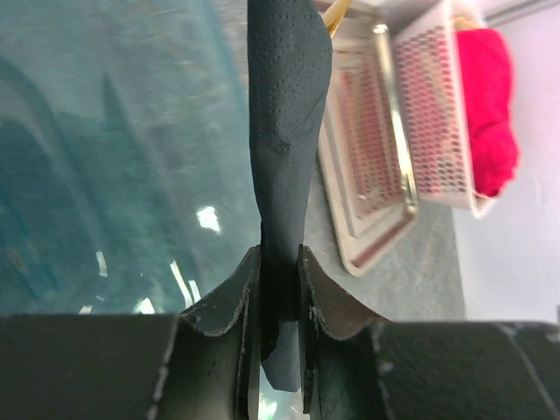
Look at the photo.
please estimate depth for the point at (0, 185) Around 7.1 in
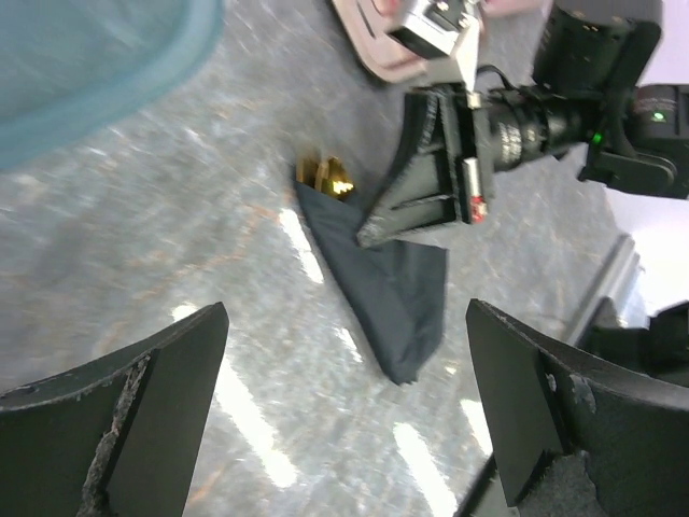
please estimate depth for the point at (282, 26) Around 13.0 in
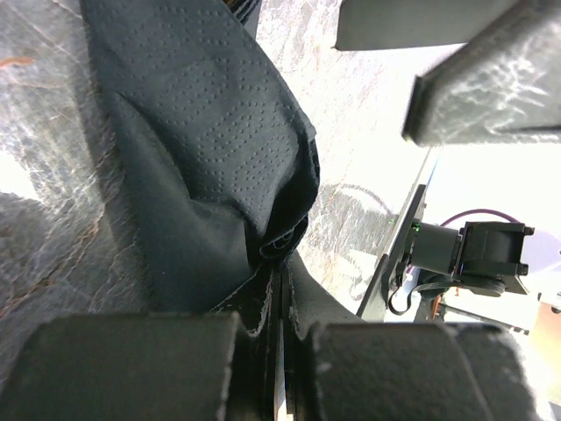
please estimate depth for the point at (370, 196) Around 11.5 in
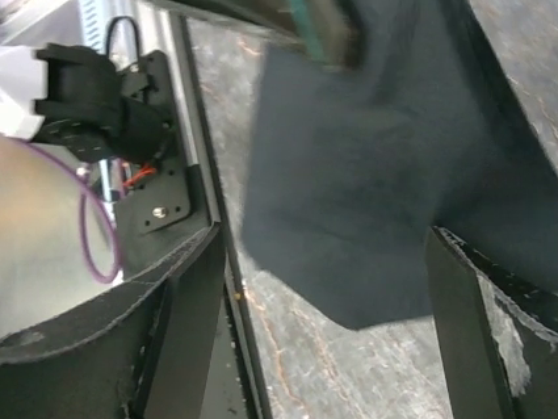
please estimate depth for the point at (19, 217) Around 26.1 in
